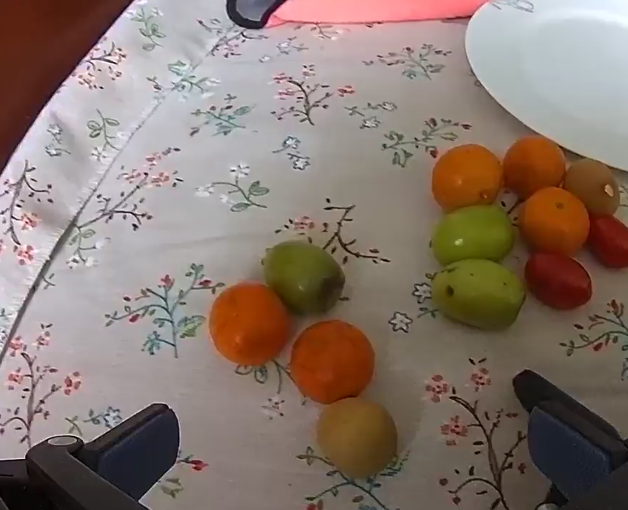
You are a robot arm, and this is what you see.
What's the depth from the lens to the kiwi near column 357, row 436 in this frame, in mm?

about 173 mm

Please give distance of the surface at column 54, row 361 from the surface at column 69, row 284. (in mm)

about 43 mm

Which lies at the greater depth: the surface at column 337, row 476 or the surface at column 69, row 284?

the surface at column 69, row 284

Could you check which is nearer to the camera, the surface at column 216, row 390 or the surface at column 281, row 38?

the surface at column 216, row 390

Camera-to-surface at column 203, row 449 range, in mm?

about 199 mm

